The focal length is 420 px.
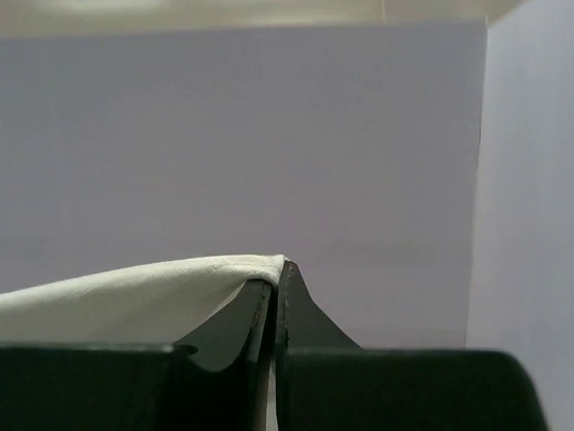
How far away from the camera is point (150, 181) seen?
83.4cm

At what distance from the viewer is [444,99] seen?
74.8 centimetres

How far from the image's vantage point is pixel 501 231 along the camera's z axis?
0.678 metres

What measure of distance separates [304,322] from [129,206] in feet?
2.706

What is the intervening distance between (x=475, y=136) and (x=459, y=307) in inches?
12.95

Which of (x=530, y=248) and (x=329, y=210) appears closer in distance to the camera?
(x=530, y=248)

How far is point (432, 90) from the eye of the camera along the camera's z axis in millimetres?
747

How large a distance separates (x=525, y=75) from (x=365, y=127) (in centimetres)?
26.8

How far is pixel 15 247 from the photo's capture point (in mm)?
892

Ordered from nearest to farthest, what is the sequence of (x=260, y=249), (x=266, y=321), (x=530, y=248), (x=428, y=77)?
(x=266, y=321) < (x=530, y=248) < (x=428, y=77) < (x=260, y=249)

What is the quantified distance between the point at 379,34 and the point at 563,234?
1.478 feet

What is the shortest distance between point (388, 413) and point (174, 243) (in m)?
0.855

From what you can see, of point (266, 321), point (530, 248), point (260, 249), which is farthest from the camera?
point (260, 249)

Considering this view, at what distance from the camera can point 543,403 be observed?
1.743 ft

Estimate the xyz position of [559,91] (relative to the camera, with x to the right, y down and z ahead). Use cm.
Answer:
(35.3, -16.1, 53.2)

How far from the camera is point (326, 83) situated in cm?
76.7

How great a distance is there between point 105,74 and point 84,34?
8.1cm

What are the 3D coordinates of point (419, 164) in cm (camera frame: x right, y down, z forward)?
(24.6, -9.5, 77.2)

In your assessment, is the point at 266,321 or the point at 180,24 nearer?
the point at 266,321

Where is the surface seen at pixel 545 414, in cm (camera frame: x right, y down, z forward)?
(33.5, 25.8, 52.3)

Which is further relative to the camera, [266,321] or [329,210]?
[329,210]

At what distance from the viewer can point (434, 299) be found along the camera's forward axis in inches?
31.93

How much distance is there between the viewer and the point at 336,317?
33.07 inches
